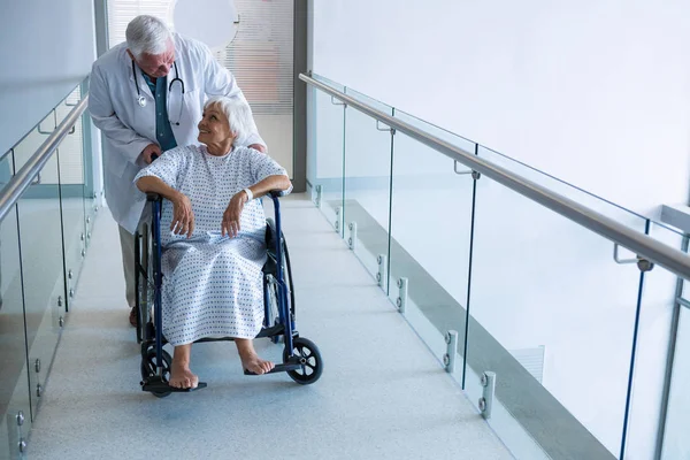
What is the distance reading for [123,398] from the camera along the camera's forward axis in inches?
119

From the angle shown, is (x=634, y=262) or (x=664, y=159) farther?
(x=664, y=159)

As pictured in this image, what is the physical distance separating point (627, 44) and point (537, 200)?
4833 millimetres

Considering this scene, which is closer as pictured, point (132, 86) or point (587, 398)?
point (587, 398)

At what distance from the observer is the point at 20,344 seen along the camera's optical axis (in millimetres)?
2670

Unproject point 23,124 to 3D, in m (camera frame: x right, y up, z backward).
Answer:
(-1.70, 0.56, -4.42)

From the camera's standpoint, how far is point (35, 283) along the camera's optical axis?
2947 millimetres

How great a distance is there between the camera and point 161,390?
283 centimetres

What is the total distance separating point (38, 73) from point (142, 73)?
1.62 meters

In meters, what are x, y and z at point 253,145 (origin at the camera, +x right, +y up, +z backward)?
(-0.36, 0.33, -3.30)

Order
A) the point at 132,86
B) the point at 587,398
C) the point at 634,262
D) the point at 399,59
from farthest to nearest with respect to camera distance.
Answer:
1. the point at 399,59
2. the point at 132,86
3. the point at 587,398
4. the point at 634,262

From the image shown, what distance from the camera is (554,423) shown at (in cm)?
261

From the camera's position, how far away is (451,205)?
3.32 m

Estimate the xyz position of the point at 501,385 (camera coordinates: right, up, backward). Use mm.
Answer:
(541, -537, -2879)

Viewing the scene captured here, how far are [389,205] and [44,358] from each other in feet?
6.03

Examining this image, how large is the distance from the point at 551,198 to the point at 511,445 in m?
0.86

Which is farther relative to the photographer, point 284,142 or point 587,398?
point 284,142

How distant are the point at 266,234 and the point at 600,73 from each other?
14.7 ft

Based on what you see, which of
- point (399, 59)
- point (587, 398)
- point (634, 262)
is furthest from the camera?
point (399, 59)

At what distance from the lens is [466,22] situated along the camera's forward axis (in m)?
6.27

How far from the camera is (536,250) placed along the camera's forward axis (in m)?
2.81

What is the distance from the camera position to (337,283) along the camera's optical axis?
4.34 m

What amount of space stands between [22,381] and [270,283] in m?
0.98
